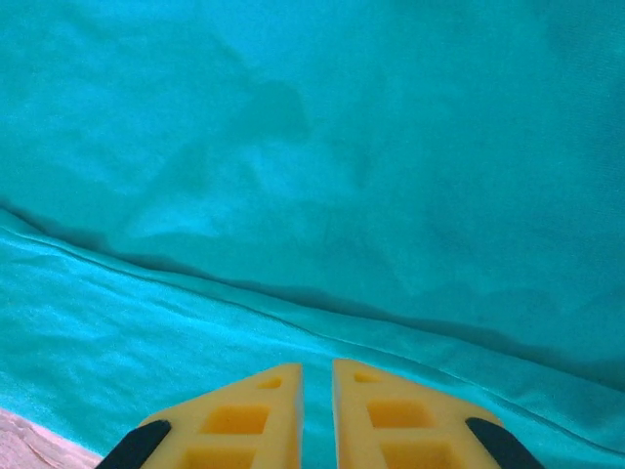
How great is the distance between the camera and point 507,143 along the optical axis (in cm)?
11.5

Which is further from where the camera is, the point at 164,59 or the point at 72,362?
the point at 72,362

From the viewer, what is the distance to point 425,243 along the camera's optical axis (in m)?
0.127

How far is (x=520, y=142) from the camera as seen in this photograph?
0.114 meters

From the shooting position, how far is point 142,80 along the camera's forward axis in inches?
6.10

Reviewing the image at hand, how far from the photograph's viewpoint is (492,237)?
120mm

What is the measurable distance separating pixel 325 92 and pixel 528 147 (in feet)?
0.220

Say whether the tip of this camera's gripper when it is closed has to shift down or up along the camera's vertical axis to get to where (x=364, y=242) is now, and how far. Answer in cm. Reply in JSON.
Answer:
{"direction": "up", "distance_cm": 3.3}

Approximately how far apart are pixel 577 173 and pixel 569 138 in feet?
0.034

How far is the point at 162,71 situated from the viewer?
0.496ft

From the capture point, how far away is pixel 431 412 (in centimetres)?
6.7

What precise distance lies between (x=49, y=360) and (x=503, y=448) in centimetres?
21.7

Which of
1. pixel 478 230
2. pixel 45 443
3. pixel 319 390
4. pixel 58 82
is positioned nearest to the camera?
pixel 478 230

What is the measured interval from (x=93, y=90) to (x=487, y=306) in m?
0.179

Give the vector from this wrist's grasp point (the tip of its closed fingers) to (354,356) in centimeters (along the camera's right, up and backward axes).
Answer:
(1.4, -0.9, -4.5)

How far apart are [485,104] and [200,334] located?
137mm

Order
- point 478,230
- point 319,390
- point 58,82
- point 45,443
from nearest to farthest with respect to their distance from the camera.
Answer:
point 478,230, point 319,390, point 58,82, point 45,443

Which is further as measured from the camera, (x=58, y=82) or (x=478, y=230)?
(x=58, y=82)

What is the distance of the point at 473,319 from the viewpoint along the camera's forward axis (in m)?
0.125

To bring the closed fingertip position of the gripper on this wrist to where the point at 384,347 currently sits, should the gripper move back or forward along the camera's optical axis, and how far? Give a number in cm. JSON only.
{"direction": "forward", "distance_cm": 4.2}

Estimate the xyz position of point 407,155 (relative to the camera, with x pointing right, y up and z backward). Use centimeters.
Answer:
(3.1, 2.6, -12.5)

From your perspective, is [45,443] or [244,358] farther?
[45,443]

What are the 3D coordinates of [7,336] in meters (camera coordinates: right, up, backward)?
(-0.162, -0.054, -0.199)

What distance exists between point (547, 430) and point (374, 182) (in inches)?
3.81

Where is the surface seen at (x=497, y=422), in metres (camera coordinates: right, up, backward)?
(0.031, -0.031, -0.063)

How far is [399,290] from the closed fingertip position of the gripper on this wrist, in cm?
5.0

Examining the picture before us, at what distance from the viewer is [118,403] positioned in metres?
0.181
